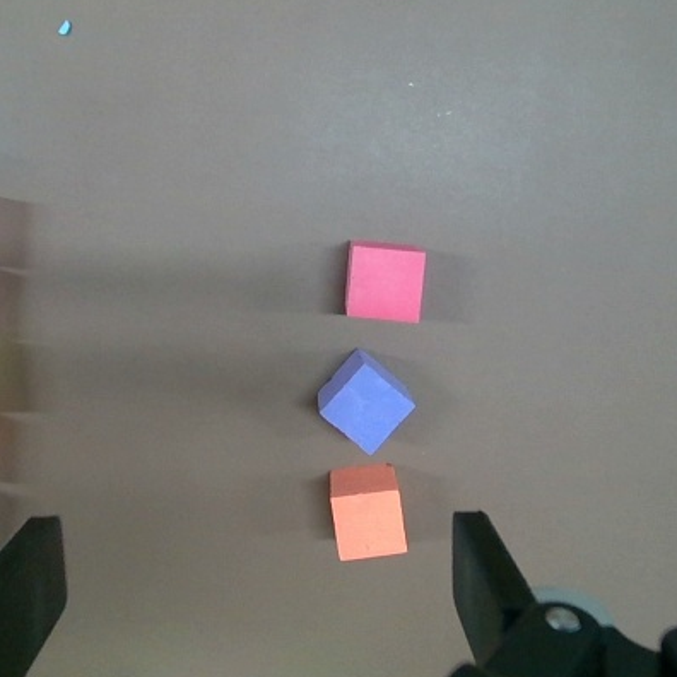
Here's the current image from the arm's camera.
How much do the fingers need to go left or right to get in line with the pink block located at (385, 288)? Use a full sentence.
Compared with the fingertips, the pink block located at (385, 288) sits off to the side by 8.1 cm to the right.
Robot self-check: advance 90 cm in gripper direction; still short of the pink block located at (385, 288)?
No
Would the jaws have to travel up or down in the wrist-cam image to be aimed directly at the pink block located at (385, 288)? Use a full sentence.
To aim directly at the pink block located at (385, 288), the end effector must shift, in its own camera frame, up.
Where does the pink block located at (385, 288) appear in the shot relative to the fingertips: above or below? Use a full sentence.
In the shot, the pink block located at (385, 288) is above the fingertips.
